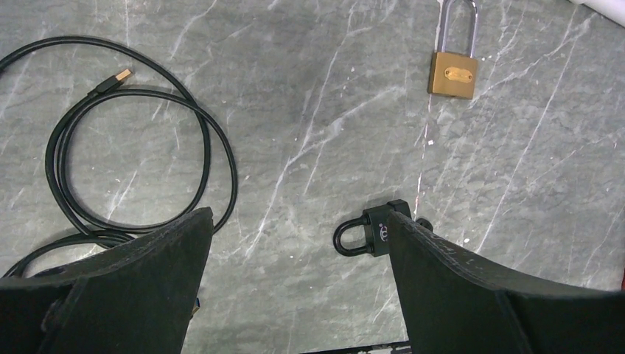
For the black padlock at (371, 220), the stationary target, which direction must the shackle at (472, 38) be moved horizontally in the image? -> Left
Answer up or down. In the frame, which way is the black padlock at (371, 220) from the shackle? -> Down
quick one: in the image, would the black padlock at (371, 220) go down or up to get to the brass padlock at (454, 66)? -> Up
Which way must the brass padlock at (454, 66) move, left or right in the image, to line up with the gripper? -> Left
